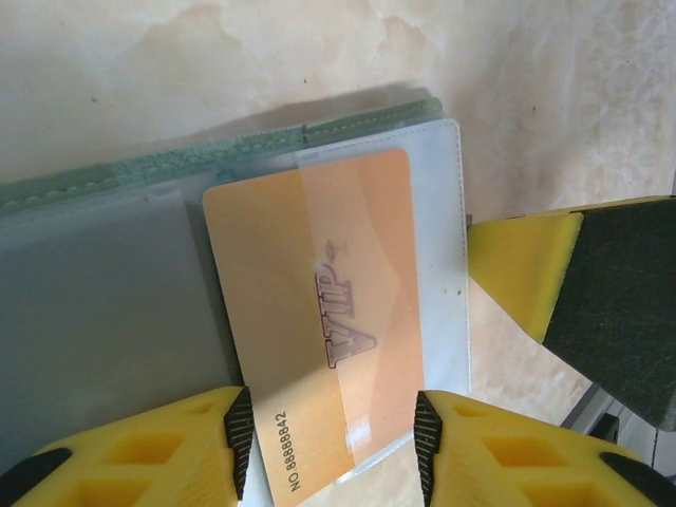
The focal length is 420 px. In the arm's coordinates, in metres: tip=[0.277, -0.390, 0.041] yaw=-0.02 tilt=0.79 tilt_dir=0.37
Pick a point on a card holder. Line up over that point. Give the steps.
Card holder: pixel (117, 306)
Going straight down, the gripper lands at: (302, 389)
Offset right in the image ≈ -0.038 m
Offset up in the image ≈ 0.026 m
Image right, in the arm's axes = (cos(yaw), sin(yaw)) = (cos(-0.02), sin(-0.02)) = (1.000, -0.020)
Image up, in the arm's axes = (-sin(yaw), cos(yaw)) = (0.020, 1.000)
Move = offset right × image right + offset up × image up = -0.038 × (1.000, -0.020) + 0.026 × (0.020, 1.000) = (-0.037, 0.027) m
Goal = tip + move = (0.277, -0.390) + (-0.037, 0.027) = (0.240, -0.363) m
Length of the move = √((-0.037)² + 0.027²) = 0.046 m
Lined up to begin with (within 0.02 m)? 0.046 ≥ 0.02, so no
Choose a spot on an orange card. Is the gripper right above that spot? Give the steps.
Orange card: pixel (318, 306)
Going straight down, the gripper lands at: (302, 389)
Offset right in the image ≈ 0.004 m
Offset up in the image ≈ 0.021 m
Image right, in the arm's axes = (cos(yaw), sin(yaw)) = (cos(-0.02), sin(-0.02)) = (1.000, -0.020)
Image up, in the arm's axes = (-sin(yaw), cos(yaw)) = (0.020, 1.000)
Move = offset right × image right + offset up × image up = 0.004 × (1.000, -0.020) + 0.021 × (0.020, 1.000) = (0.004, 0.021) m
Goal = tip + move = (0.277, -0.390) + (0.004, 0.021) = (0.281, -0.369) m
Length of the move = √(0.004² + 0.021²) = 0.021 m
Lined up (within 0.02 m)? 0.021 ≥ 0.02, so no
